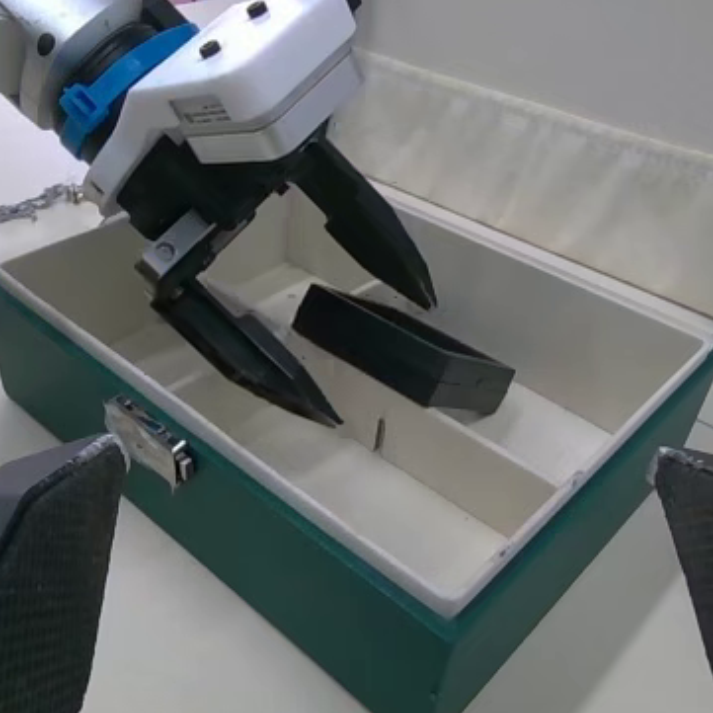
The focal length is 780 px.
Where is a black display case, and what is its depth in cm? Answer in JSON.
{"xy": [405, 350], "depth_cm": 28.1}
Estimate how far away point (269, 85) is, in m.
0.195
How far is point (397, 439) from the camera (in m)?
0.294
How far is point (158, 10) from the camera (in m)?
0.251
